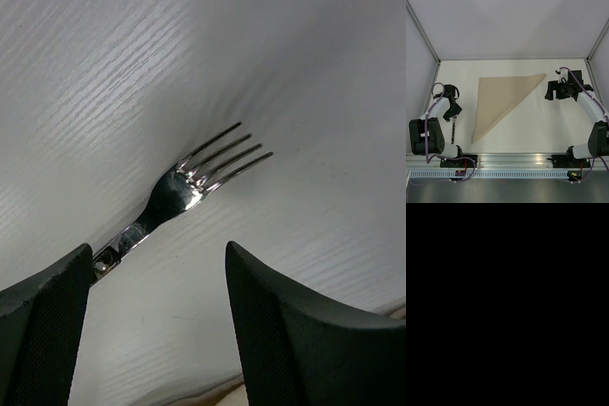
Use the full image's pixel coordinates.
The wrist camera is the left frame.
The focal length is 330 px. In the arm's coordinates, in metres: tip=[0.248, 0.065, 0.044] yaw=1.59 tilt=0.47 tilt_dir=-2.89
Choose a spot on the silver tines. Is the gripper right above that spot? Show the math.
Silver tines: at (222, 157)
Spot straight below the gripper: (163, 212)
Gap right in the image ≈ 0.030 m
Gap up in the image ≈ 0.031 m
Image right, in the arm's axes = (cos(yaw), sin(yaw)) = (cos(1.59), sin(1.59)) = (-0.019, 1.000)
Image up, in the arm's axes = (-sin(yaw), cos(yaw)) = (-1.000, -0.019)
Move = gap right × image right + gap up × image up = 0.030 × (-0.019, 1.000) + 0.031 × (-1.000, -0.019) = (-0.032, 0.029) m
Goal = tip + move = (0.248, 0.065) + (-0.032, 0.029) = (0.216, 0.094) m
Length of the move = √((-0.032)² + 0.029²) = 0.043 m
Lined up (within 0.02 m)? 0.043 ≥ 0.02, so no
